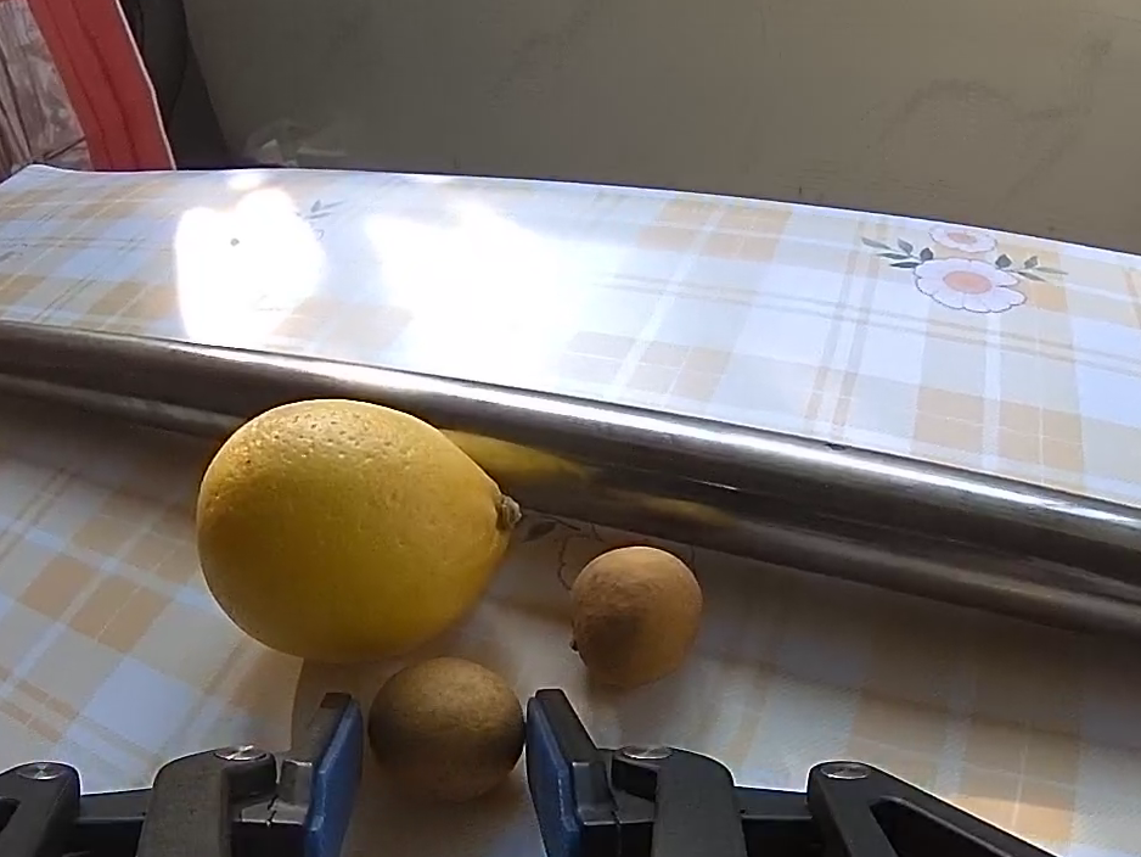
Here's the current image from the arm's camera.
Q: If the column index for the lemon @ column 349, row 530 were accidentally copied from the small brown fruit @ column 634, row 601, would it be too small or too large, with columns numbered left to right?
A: too large
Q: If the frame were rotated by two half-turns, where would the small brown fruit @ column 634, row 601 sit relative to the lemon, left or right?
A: right
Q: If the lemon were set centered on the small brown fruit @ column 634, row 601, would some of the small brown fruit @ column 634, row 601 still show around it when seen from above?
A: no
